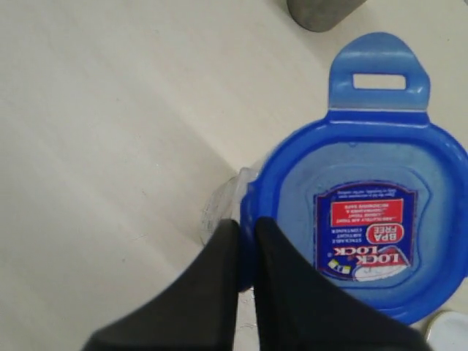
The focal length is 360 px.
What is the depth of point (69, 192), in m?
0.282
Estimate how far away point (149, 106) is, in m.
0.312
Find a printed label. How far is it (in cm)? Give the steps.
Position in the image: (364, 219)
Edges: (365, 183), (365, 280)
Span in pixels = 280 − 183 = 97 px
True span ≈ 3.4 cm
Distance from the camera = focal length × true span ÷ span in pixels = 360 × 3.4 ÷ 97 = 12.6 cm
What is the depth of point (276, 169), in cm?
11.8
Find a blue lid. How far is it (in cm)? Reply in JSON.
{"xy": [364, 188], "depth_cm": 12.3}
